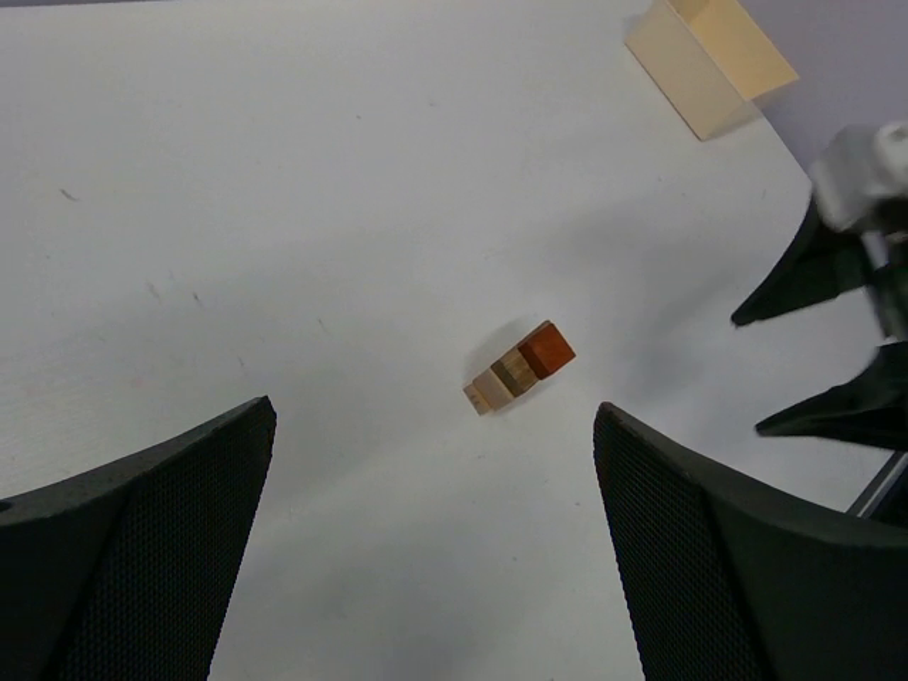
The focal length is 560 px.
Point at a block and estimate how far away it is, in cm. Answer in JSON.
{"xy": [544, 348], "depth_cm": 39.0}
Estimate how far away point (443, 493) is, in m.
0.40
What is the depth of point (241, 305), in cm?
39.5
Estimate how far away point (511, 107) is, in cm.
58.2
